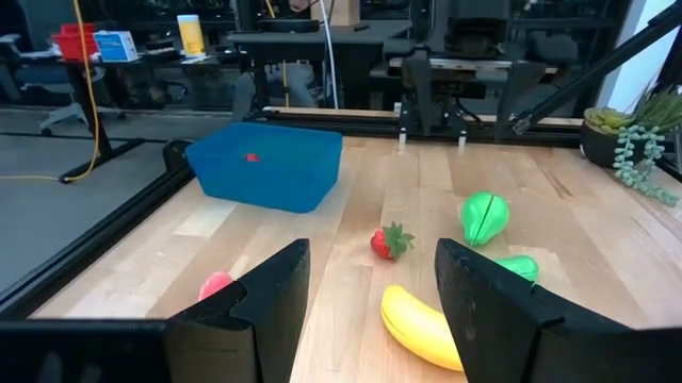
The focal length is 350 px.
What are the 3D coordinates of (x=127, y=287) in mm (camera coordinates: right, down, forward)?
(-206, 88, 324)

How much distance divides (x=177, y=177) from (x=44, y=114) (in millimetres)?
3948

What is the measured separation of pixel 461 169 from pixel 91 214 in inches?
81.59

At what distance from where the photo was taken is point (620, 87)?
2.461m

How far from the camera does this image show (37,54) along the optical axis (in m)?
2.035

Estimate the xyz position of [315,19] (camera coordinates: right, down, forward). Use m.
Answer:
(-0.086, -0.537, 1.050)

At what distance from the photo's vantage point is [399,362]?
25.6 centimetres

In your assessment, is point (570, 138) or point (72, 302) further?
point (570, 138)

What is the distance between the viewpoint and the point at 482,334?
0.077 metres

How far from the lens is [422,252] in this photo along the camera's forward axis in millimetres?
365

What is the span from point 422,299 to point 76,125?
155.29 inches

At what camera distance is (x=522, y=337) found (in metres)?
0.063

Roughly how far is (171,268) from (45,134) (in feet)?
11.970

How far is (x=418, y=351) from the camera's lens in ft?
0.818

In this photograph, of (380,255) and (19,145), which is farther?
(19,145)

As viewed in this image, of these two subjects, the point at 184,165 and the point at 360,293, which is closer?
the point at 360,293

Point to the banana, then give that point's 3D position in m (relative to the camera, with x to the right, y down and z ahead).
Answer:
(421, 325), at (0.057, 0.095, 0.252)

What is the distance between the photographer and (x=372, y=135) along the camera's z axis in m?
0.664
